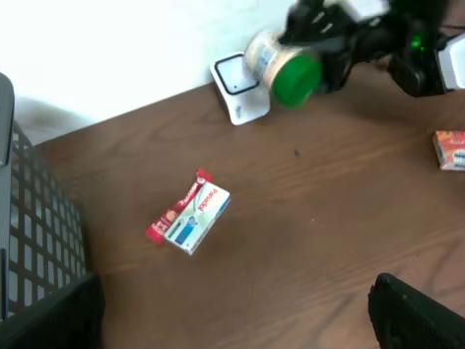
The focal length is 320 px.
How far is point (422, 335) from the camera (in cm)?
7.0
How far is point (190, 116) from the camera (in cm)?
69.1
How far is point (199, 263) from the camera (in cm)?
51.4
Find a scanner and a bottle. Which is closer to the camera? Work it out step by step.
Scanner: pixel (234, 81), depth ≈ 63.4 cm
Bottle: pixel (280, 68), depth ≈ 38.0 cm
Comparison: 38.0 < 63.4
Closer to the camera: bottle
